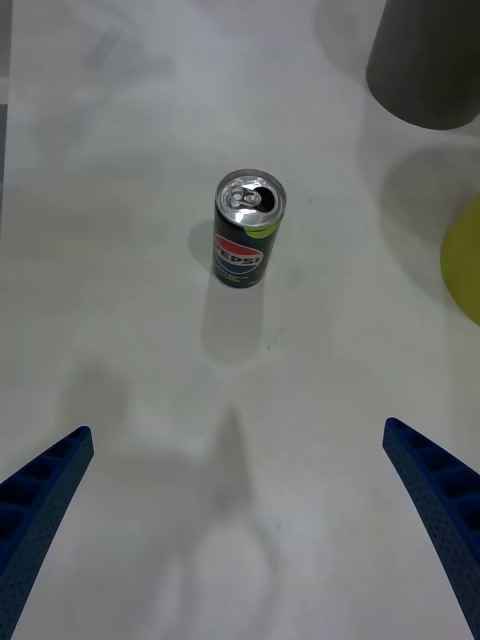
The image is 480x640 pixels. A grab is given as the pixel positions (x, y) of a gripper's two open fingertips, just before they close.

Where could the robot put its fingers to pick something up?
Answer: [[200, 212], [291, 232]]

